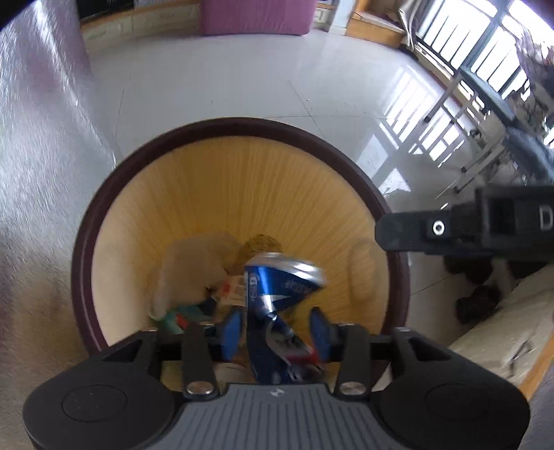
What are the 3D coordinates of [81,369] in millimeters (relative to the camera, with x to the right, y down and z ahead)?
(-61, 37, 58)

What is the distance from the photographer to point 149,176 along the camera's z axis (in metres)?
0.19

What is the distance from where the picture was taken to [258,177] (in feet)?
0.84

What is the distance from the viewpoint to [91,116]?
79.4 centimetres

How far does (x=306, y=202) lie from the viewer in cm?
26.5

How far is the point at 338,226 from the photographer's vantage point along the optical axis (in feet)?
0.81

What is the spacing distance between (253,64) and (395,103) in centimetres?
79.7

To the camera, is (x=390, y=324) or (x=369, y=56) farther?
(x=369, y=56)

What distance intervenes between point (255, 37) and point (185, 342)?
178.1cm

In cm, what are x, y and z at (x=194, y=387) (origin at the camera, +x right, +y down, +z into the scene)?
(-2.2, 3.7, 6.2)

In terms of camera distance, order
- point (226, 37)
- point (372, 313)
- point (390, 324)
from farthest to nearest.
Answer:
point (226, 37)
point (372, 313)
point (390, 324)

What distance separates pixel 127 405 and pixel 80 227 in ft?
0.50

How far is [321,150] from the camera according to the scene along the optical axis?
0.701 ft

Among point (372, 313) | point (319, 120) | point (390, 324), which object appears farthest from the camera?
point (319, 120)

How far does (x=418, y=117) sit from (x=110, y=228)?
1.56 metres

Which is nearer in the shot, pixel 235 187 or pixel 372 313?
pixel 372 313

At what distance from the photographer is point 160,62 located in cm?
98.1

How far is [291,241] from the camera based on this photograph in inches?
12.95

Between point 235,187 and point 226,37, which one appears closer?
point 235,187

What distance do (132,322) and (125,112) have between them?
1030 millimetres

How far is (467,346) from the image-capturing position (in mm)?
559

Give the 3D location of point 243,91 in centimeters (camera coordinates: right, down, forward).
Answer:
(-14.5, -69.5, 95.6)

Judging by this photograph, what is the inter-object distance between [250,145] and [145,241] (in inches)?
5.23
